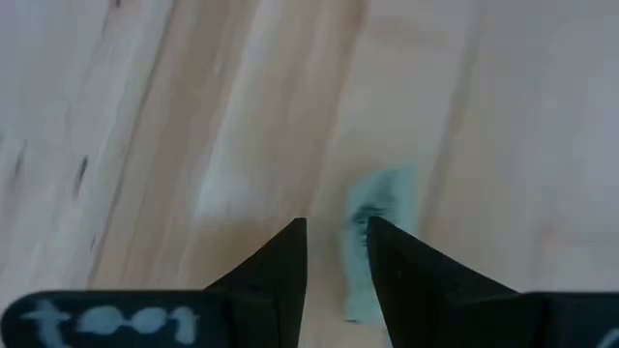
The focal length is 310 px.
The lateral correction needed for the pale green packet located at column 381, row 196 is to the right.
